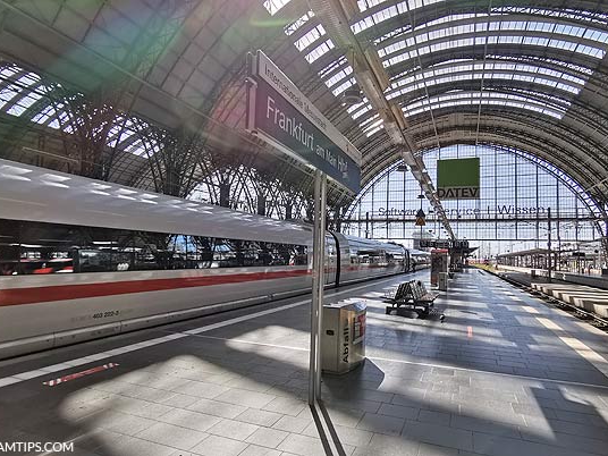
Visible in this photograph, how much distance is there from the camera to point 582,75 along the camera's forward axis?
2685 cm

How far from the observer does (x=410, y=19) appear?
22.7 metres

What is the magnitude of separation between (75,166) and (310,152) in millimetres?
21603

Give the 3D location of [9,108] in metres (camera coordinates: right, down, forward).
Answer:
(-17.41, -7.10, 24.30)

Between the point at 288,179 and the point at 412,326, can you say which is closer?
the point at 412,326

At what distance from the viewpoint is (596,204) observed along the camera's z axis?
166 feet

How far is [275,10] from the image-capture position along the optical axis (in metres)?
20.1

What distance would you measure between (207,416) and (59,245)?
4718mm

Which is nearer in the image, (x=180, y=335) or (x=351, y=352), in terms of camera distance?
(x=351, y=352)

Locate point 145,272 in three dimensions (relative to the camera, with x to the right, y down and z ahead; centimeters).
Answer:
(-348, 99, 887)

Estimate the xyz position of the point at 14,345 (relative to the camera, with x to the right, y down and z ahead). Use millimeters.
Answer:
(-4402, 1790, 6234)

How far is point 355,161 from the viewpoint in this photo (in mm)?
5514

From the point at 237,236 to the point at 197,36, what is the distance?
40.9 feet

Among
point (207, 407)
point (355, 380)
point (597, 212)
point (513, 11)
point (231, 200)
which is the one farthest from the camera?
point (597, 212)

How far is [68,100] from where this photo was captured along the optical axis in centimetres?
1878

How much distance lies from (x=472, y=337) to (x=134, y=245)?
760cm

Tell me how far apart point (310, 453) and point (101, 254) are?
6188 millimetres

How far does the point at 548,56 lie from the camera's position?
87.9ft

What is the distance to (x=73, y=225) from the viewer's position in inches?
291

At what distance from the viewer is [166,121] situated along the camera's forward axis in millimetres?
24336

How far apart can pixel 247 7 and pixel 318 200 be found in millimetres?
17777

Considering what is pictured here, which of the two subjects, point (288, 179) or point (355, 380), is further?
point (288, 179)

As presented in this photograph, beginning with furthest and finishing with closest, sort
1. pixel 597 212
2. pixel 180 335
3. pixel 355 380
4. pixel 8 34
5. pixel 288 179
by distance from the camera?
1. pixel 597 212
2. pixel 288 179
3. pixel 8 34
4. pixel 180 335
5. pixel 355 380
